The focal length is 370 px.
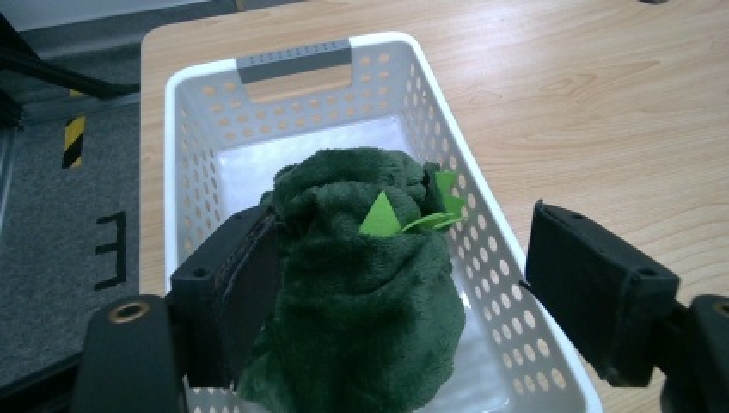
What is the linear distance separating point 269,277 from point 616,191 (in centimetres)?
29.9

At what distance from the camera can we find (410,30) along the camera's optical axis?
38.1 centimetres

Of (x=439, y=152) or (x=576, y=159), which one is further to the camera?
(x=576, y=159)

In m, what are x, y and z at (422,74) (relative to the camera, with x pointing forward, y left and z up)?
(0.253, -0.039, 0.090)

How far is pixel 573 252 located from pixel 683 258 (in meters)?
0.260

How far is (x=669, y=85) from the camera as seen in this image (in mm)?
346

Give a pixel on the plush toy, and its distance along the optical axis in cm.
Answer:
[361, 291], 16.0 cm

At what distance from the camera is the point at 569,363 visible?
16.3 cm

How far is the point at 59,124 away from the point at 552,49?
4.225ft

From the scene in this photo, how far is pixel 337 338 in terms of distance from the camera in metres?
0.159

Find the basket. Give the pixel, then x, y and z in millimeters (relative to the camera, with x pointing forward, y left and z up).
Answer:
[293,61], at (256, 49, 100)

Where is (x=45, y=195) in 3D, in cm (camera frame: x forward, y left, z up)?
(96.7, 83.5, 3.0)

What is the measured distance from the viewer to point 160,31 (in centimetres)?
38.0

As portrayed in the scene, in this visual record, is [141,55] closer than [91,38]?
Yes

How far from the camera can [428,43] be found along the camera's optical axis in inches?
14.60

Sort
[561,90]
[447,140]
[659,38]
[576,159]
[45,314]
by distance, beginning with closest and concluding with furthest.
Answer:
[447,140] < [576,159] < [561,90] < [659,38] < [45,314]

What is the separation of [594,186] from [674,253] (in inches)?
2.78

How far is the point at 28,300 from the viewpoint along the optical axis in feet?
2.761

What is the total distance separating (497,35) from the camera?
0.378m
